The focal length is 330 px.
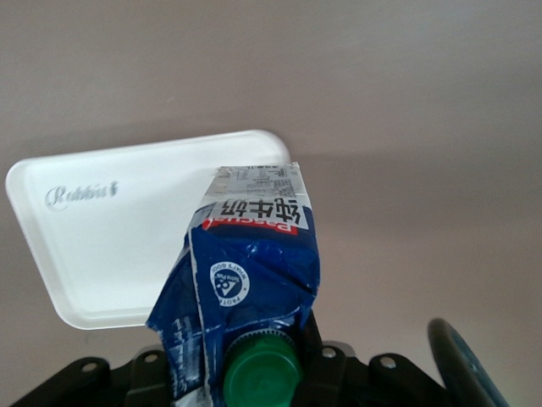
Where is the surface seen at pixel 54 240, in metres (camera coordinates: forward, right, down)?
(0.375, -0.252, 0.041)

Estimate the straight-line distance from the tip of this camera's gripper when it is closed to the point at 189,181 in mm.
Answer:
216

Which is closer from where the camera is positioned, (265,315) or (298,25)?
(265,315)

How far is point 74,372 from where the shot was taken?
0.345 ft

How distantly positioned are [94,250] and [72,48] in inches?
8.43

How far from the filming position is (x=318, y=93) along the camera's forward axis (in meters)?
0.32

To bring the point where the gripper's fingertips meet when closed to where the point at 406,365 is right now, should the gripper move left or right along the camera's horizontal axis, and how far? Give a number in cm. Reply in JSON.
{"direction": "right", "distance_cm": 5.5}

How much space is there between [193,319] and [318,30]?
28.4 centimetres

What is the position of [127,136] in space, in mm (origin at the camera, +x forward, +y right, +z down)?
(339, -152, -71)

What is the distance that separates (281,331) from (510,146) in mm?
334

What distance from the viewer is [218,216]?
0.514ft

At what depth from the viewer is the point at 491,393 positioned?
89 mm

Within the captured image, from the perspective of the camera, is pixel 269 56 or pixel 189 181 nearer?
pixel 269 56

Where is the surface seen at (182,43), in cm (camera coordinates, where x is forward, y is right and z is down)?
(30.9, -8.6, -15.3)

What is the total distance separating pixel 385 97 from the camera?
1.046 feet

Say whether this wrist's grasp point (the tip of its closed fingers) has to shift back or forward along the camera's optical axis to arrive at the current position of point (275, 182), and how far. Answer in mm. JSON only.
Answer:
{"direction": "forward", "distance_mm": 68}

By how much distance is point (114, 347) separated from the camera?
429mm

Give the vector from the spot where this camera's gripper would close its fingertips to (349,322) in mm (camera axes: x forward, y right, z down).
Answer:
(243, 106, 87)

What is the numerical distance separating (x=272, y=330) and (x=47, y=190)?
1.140 feet

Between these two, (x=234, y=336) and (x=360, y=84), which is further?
(x=360, y=84)

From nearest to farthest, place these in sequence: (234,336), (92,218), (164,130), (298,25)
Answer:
(234,336) < (298,25) < (164,130) < (92,218)

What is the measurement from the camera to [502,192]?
0.35 meters

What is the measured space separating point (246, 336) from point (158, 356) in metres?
0.03

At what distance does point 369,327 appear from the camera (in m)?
0.41

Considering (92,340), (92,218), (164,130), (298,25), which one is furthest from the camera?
(92,340)

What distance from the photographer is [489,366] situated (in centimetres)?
42.3

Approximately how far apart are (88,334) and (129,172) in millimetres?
233
